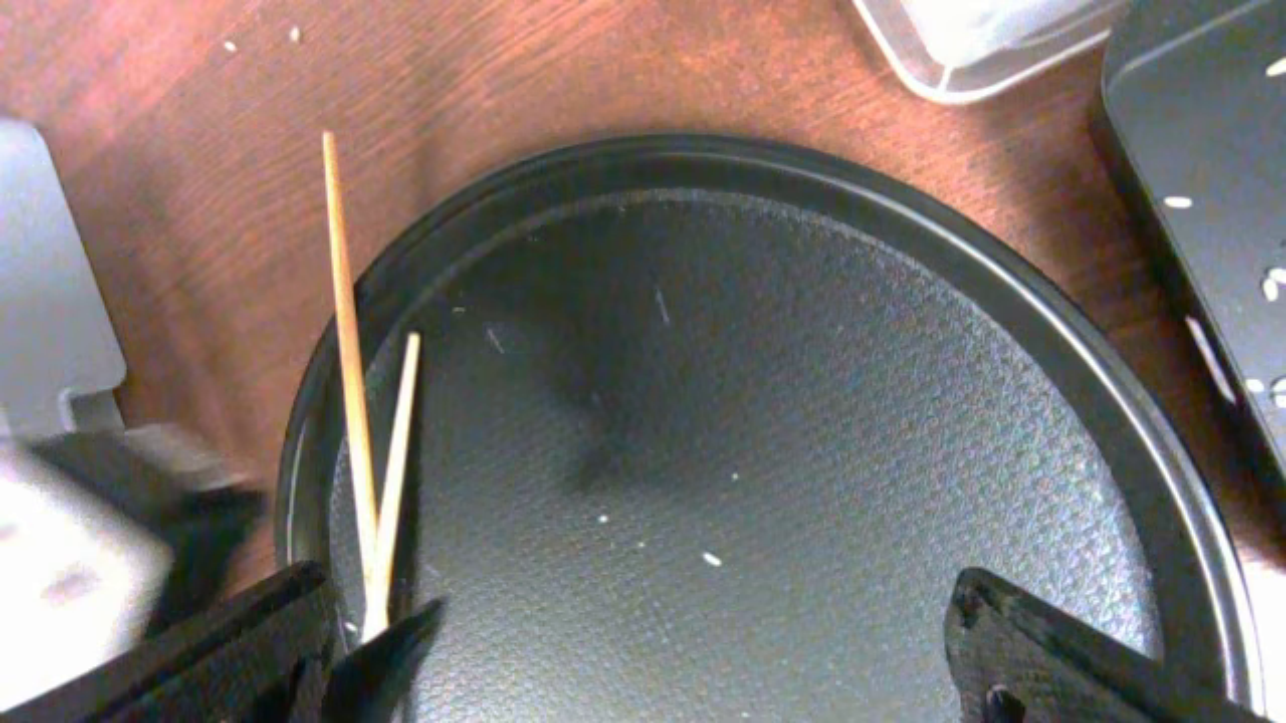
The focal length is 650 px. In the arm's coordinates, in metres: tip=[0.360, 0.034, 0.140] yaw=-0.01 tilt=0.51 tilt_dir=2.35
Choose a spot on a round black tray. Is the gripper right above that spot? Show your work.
Round black tray: pixel (778, 408)
Where the gripper would land: (790, 431)
Error right in the picture ≈ -0.005 m
Error up in the picture ≈ 0.008 m
Picture right, in the arm's axes = (cos(yaw), sin(yaw)) = (cos(-0.01), sin(-0.01)) = (1.000, -0.010)
Picture up, in the arm's axes = (-sin(yaw), cos(yaw)) = (0.010, 1.000)
Move = error right * picture right + error up * picture up = -0.005 * (1.000, -0.010) + 0.008 * (0.010, 1.000) = (-0.005, 0.008) m
Target = tip + move = (0.360, 0.034) + (-0.005, 0.008) = (0.355, 0.042) m
Length of the move = sqrt((-0.005)^2 + 0.008^2) = 0.009 m
Lined up (within 0.02 m)? 0.009 < 0.02, so yes
